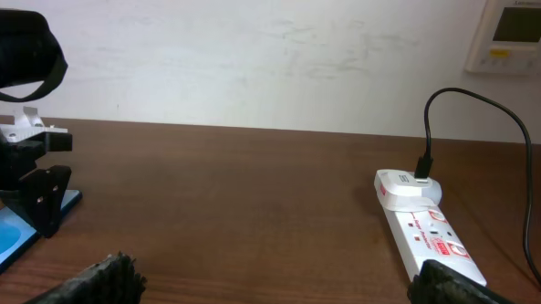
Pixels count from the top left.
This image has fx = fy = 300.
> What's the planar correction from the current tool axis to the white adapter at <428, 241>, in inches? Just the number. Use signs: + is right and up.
(+6.2, -5.3)
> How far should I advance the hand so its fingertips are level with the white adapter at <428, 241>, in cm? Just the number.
17.9
